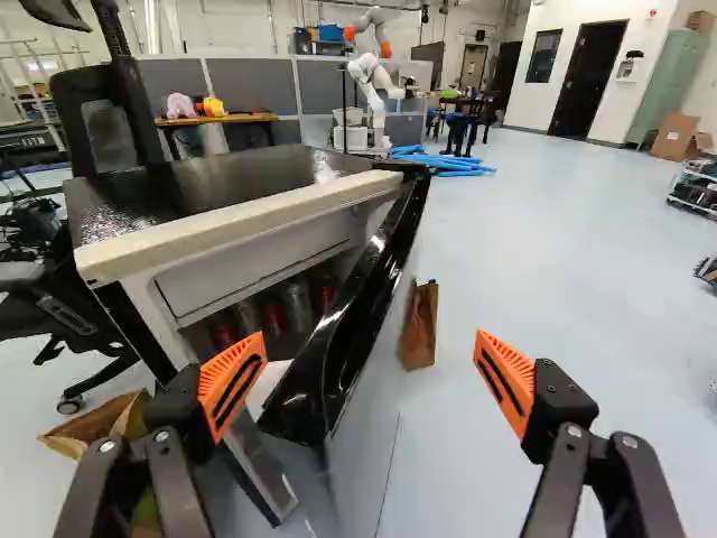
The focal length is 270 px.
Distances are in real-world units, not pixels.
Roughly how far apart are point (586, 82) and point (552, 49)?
1.135 metres

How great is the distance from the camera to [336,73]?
2.876 m

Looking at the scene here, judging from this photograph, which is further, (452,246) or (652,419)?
(452,246)

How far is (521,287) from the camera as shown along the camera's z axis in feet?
4.927

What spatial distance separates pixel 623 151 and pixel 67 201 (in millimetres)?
7222

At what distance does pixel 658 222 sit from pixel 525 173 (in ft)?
5.390

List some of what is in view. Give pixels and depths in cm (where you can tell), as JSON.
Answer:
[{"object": "fridge", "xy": [212, 185], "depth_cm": 37.2}, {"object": "cans", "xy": [299, 307], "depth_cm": 64.5}, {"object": "black mesh-backed chair", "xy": [111, 123]}]

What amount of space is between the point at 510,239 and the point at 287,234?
196.8cm

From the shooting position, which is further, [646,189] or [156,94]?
[646,189]

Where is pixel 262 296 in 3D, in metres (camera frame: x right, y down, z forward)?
(-0.261, 0.036, 0.646)

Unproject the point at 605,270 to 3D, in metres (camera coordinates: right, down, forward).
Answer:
(1.495, -0.071, 1.670)

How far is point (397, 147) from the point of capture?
135.61 inches

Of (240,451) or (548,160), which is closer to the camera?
(240,451)

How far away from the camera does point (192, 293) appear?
1.186 feet

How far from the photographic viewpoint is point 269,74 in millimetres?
2582

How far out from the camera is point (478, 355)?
0.175m

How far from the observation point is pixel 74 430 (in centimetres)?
54.4

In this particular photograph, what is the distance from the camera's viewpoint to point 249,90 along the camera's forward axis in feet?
8.442
